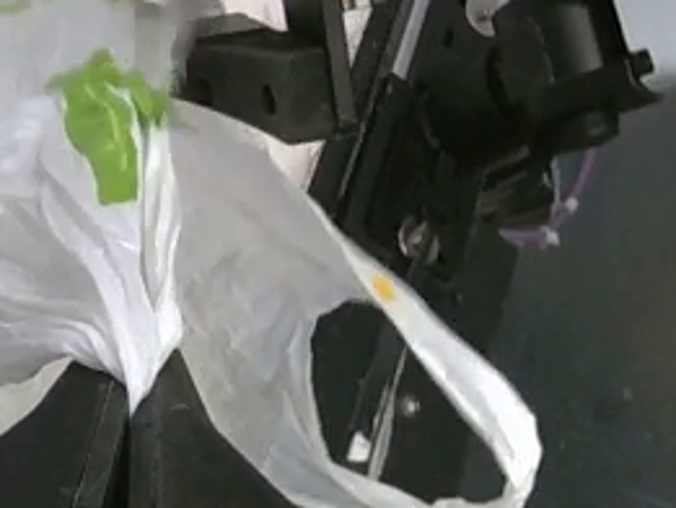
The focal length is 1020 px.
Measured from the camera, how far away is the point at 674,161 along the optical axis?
808mm

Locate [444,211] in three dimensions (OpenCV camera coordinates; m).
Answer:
(0.062, -0.026, 0.632)

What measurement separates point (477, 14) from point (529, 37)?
0.15 meters

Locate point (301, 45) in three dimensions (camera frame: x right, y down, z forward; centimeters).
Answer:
(-0.9, -4.7, 23.2)

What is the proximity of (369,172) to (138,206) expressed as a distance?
47.0 centimetres

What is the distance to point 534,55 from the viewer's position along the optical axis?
1.815 ft

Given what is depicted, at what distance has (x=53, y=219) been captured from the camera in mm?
139

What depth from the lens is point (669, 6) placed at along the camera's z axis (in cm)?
52.0

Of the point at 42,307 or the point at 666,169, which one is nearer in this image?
the point at 42,307

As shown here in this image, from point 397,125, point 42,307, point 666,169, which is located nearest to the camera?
point 42,307

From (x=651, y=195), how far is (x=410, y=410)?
299mm

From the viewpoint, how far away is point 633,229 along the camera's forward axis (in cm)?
75.5

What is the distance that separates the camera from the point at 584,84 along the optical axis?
0.54 metres

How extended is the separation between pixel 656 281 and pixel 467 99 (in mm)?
230

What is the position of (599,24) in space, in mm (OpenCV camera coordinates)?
(130, -116, 536)

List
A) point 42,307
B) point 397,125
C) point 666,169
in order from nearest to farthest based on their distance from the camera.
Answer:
1. point 42,307
2. point 397,125
3. point 666,169

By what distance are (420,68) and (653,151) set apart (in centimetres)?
23.1

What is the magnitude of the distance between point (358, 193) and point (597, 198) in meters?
0.22

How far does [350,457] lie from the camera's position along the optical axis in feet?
1.82

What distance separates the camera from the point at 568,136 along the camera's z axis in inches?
22.58

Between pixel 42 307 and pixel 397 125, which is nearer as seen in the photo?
pixel 42 307

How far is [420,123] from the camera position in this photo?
63.7 cm
